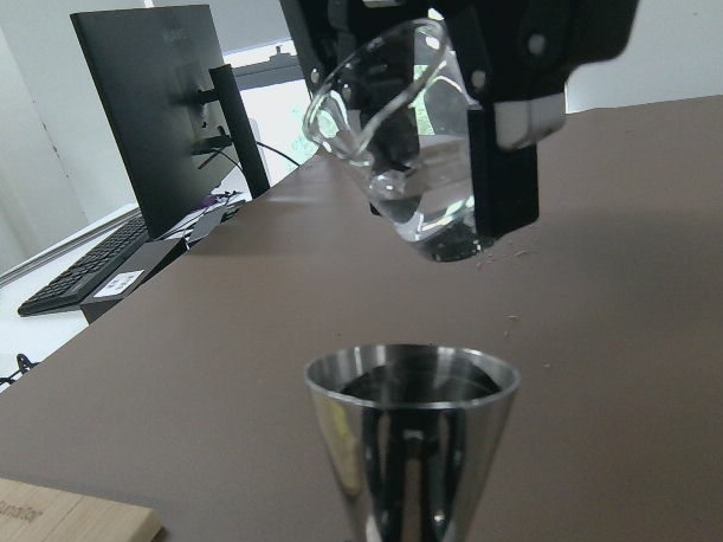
Operator: how much deeper in the frame is pixel (528, 492) than pixel (588, 52)
Reply in plain English.
Robot: Pixel (528, 492) is farther from the camera than pixel (588, 52) by 20.0 cm.
Operator: Estimate the distance that separates pixel (211, 323) and pixel (59, 372). Reply in plain English.
Robot: Straight-line distance, pixel (211, 323) to pixel (59, 372): 16.6 cm.
Operator: Is pixel (682, 181) more distant from the camera than 100 cm?
Robot: No
Operator: Could you check if pixel (211, 323) is closer to the camera than 40 cm?
Robot: No
